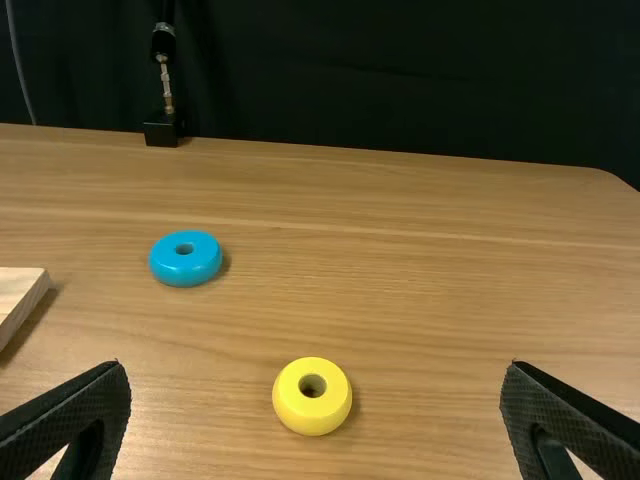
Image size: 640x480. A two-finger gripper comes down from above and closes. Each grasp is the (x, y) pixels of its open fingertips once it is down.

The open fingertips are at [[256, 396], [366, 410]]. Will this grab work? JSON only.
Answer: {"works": true}

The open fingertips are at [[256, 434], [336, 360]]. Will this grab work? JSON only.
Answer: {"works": true}

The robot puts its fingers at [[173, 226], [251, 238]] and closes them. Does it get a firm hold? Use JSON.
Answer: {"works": false, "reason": "misses"}

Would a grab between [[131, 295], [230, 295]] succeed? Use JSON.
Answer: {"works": false, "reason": "misses"}

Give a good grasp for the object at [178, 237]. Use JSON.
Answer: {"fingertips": [[137, 271], [233, 256]]}

